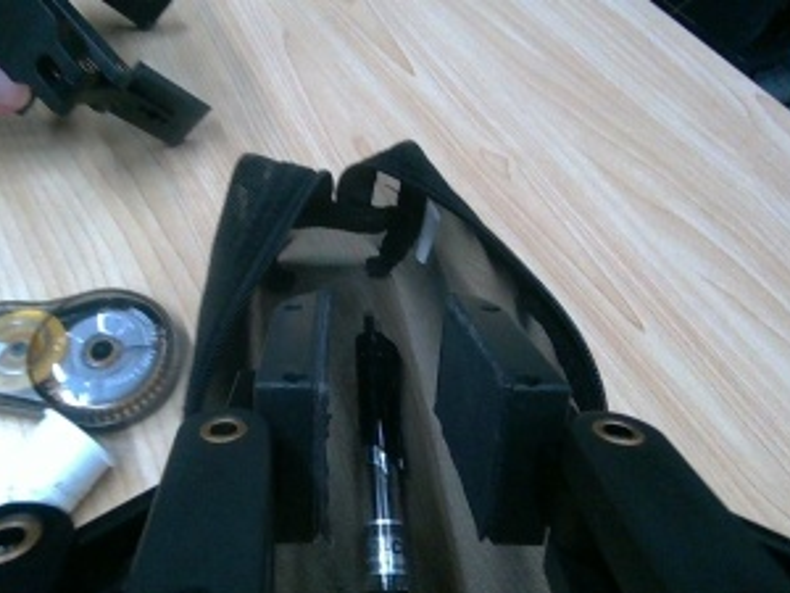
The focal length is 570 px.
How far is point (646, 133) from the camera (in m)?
0.303
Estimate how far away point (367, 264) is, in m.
0.231
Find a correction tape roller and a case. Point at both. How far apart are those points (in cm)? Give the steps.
Correction tape roller: at (72, 351), depth ≈ 19.0 cm
Case: at (233, 264), depth ≈ 14.0 cm
Gap in the image plane ≈ 6.7 cm
Depth gap = 19.0 - 14.0 = 5.0 cm
Straight-line distance = sqrt(gap in the image plane^2 + depth gap^2) = sqrt(6.7^2 + 5.0^2) = 8.4 cm
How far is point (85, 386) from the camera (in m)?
0.185
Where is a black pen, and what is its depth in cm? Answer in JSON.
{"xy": [377, 486], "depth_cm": 17.9}
